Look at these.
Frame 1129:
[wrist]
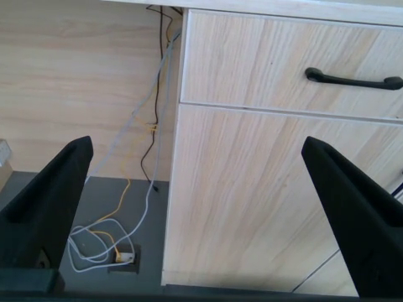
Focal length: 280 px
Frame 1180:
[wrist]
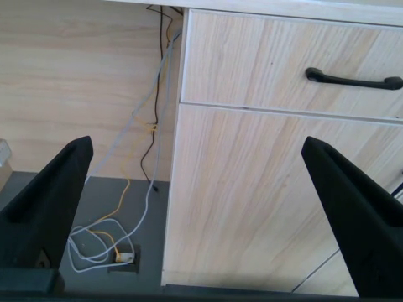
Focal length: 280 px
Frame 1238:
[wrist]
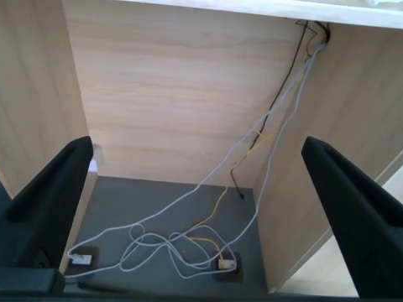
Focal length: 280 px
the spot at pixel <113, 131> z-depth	1.063 m.
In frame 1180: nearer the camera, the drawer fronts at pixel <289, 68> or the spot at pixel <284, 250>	The drawer fronts at pixel <289, 68>.
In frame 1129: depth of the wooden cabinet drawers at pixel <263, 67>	0.355 m.
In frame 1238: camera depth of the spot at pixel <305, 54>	0.857 m.
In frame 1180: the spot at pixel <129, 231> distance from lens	1.091 m.
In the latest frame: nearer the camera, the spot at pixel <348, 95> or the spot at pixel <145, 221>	The spot at pixel <348, 95>.
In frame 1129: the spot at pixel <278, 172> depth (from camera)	0.495 m.
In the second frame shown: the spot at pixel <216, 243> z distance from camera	0.682 m.
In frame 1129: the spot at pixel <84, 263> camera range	0.996 m.
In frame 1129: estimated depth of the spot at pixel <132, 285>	0.974 m.
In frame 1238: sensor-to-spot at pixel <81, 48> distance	0.836 m.
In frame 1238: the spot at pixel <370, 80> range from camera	0.629 m.
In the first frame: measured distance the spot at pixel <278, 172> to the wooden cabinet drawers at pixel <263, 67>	0.204 m.
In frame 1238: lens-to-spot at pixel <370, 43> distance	0.643 m.
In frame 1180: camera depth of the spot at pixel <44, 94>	0.948 m.
